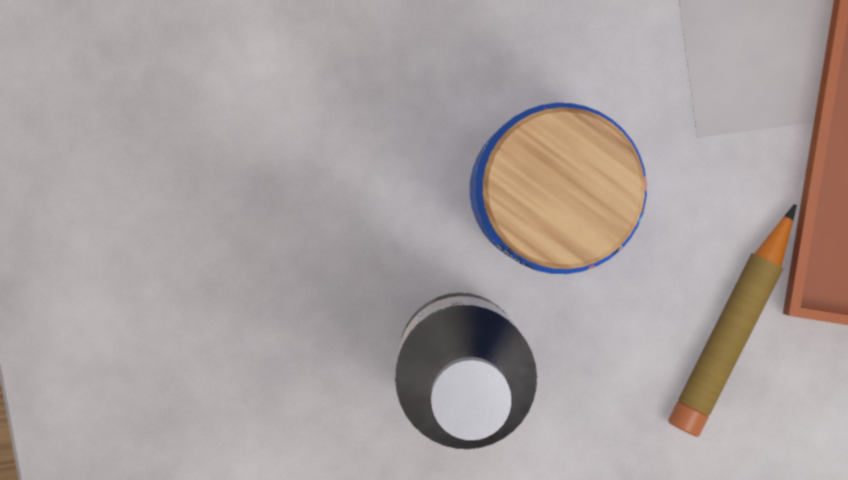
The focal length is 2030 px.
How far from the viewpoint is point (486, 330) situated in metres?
0.837

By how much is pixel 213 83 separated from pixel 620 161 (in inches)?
9.30

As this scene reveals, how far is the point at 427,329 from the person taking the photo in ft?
2.783

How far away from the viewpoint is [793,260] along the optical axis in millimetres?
987

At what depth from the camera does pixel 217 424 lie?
3.268 feet

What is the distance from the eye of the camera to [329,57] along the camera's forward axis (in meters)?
0.993

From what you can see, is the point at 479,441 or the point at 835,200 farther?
the point at 835,200

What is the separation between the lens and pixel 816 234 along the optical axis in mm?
990

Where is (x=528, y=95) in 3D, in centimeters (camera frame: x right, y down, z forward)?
(5.1, -7.1, 99.3)

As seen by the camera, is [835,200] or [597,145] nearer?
[597,145]

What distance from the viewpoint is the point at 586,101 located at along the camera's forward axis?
99.3 cm

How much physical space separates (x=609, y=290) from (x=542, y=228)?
0.150 meters

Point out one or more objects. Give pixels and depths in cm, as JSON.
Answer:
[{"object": "marker", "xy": [732, 330], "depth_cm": 97.8}]

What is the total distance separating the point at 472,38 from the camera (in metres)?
0.992

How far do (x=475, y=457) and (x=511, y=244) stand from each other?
0.177m

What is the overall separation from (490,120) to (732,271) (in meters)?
0.139

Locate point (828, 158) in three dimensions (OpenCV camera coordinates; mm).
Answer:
(197, -40, 989)

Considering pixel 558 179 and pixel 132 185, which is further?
pixel 132 185
